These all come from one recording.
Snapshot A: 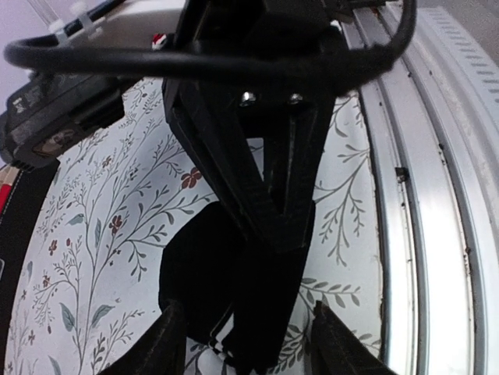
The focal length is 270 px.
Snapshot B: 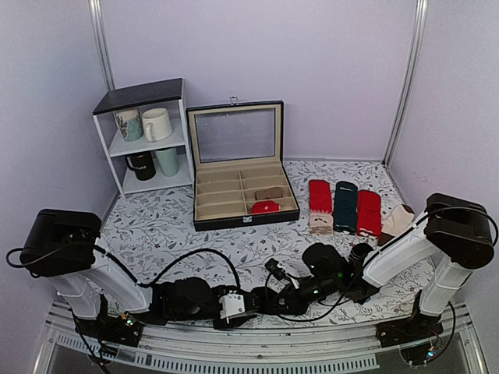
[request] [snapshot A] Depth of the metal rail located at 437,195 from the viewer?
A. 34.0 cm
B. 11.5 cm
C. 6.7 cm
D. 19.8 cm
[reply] B
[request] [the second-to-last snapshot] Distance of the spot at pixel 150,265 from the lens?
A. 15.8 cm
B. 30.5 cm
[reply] A
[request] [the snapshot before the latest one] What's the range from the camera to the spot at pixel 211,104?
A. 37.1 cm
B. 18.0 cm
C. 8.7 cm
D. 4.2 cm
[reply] C
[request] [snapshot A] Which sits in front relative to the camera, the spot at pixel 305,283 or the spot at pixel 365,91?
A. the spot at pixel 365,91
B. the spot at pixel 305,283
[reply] B
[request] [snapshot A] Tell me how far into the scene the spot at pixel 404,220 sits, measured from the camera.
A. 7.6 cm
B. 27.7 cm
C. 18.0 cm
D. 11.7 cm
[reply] D
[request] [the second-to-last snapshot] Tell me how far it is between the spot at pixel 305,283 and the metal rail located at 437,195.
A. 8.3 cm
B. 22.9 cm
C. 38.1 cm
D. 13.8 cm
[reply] A
